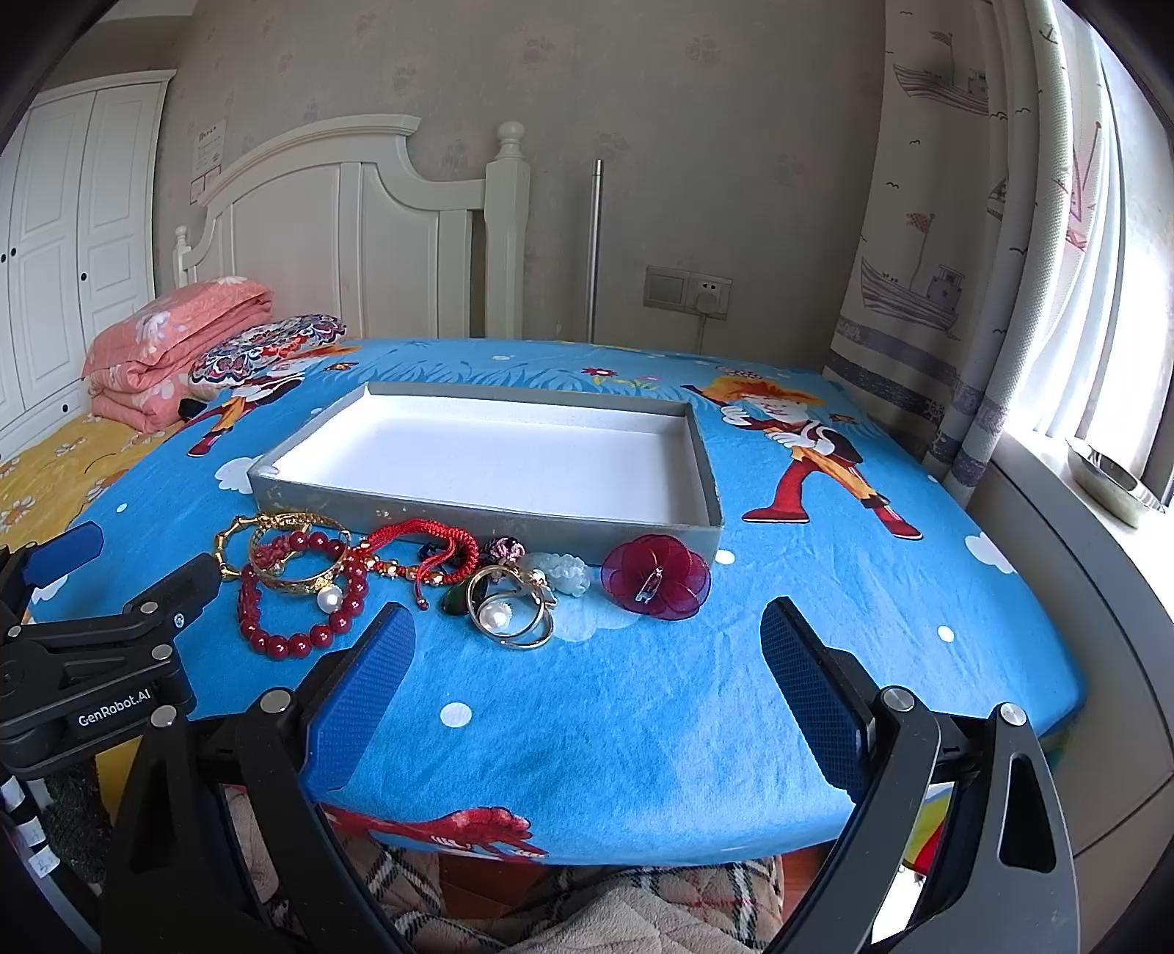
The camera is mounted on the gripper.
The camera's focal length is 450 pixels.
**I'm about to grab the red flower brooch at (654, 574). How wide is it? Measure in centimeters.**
4.9 centimeters

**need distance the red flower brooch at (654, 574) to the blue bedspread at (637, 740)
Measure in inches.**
2.8 inches

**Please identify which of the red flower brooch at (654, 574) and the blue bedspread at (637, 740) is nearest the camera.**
the blue bedspread

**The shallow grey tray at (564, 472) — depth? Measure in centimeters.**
30.9 centimeters

